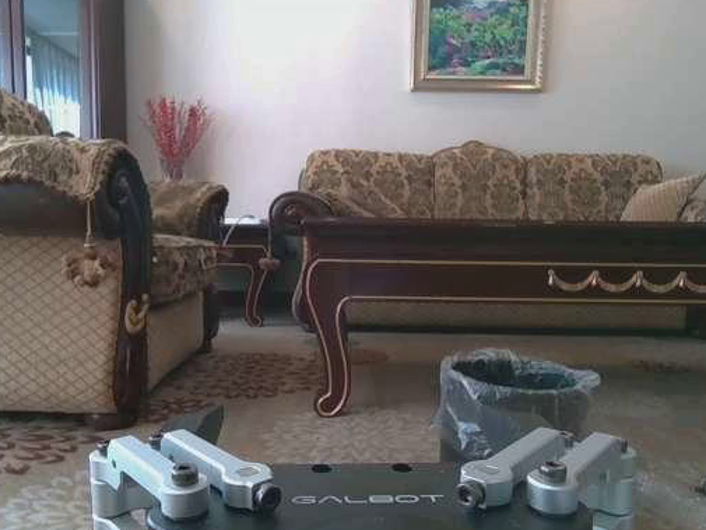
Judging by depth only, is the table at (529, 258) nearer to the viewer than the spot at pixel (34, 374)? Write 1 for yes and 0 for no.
0
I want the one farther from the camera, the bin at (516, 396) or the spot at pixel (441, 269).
the spot at pixel (441, 269)
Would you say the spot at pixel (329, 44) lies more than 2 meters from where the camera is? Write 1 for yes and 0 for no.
1
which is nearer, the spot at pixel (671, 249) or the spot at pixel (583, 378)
the spot at pixel (583, 378)
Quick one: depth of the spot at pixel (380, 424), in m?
1.36 meters
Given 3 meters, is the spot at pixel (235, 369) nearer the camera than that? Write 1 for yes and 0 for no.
1
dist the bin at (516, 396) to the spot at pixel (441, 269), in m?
0.65 meters
